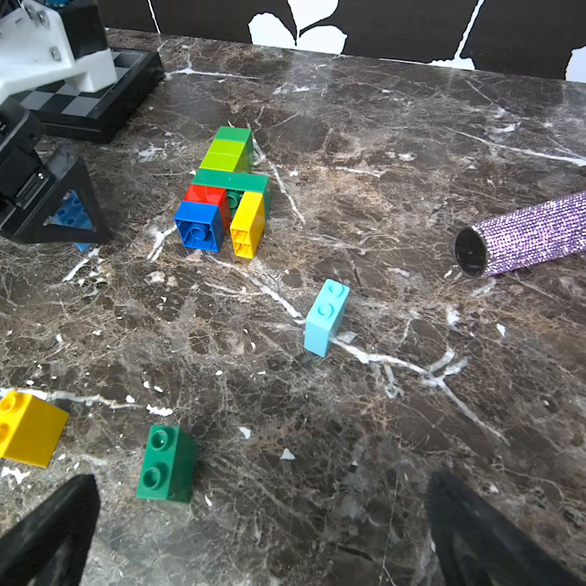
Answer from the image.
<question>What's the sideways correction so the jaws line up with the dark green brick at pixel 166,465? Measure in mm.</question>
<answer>45 mm left to line up with the dark green brick at pixel 166,465.</answer>
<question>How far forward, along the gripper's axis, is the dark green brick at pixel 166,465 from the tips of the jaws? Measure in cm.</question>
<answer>4.8 cm forward.</answer>
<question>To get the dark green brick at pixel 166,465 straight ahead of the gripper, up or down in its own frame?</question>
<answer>For pointing at the dark green brick at pixel 166,465, the required vertical shift in the tool frame is down.</answer>
